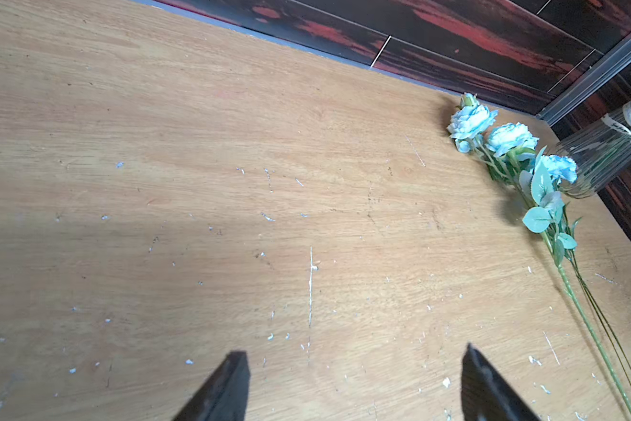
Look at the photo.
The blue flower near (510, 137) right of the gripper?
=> yes
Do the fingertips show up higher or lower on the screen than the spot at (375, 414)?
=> higher
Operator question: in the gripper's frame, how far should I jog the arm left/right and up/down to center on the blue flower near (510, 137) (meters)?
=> right by 0.230 m / down by 0.065 m
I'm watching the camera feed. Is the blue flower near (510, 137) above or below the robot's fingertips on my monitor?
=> above
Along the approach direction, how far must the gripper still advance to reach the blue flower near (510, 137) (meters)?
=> 0.370 m
